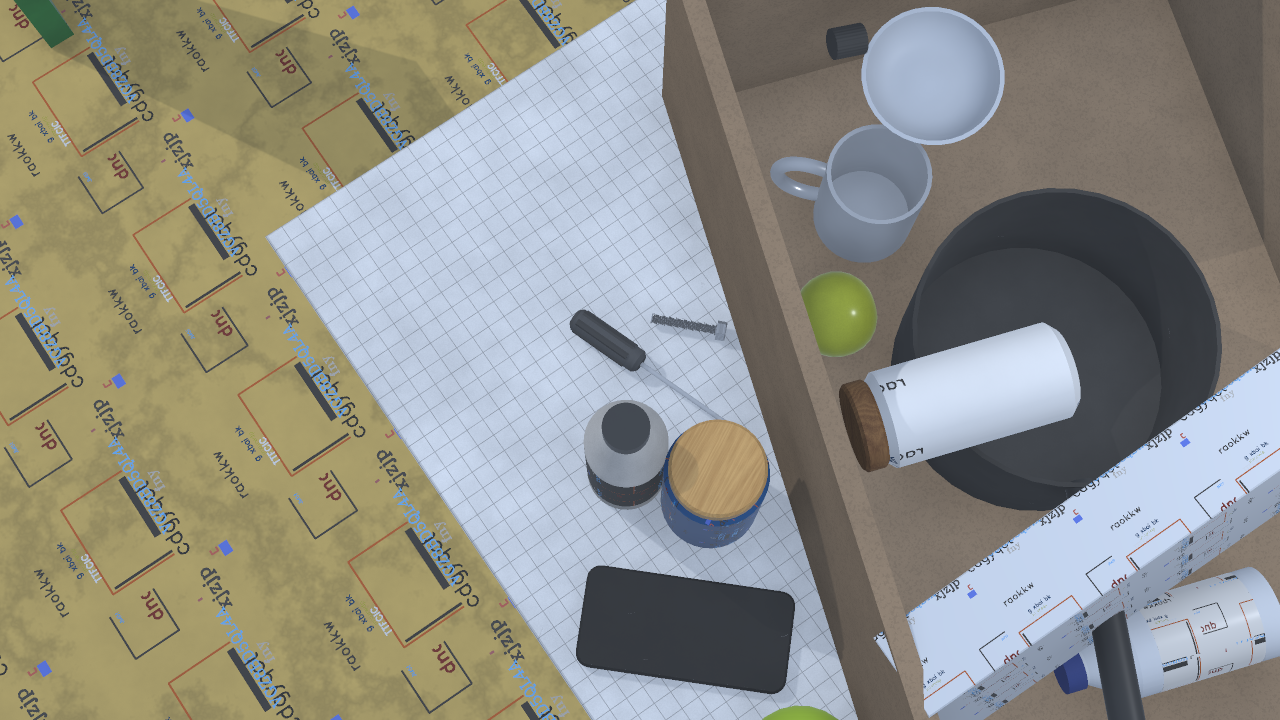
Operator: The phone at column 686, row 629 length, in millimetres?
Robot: around 144 millimetres
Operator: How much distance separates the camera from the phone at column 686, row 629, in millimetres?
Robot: Close to 1176 millimetres.
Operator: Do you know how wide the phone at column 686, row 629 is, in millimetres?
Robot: My estimate is 69 millimetres.
